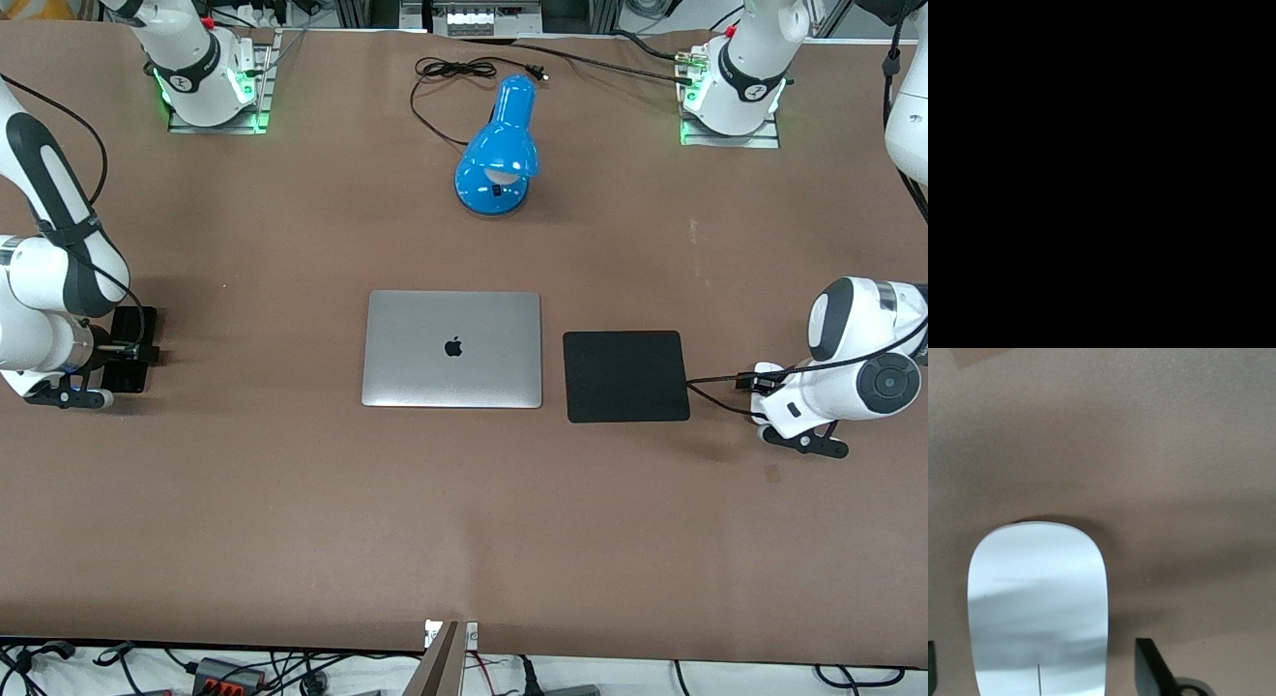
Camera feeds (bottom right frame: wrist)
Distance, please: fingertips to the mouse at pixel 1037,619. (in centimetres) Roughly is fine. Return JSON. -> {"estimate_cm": 3}
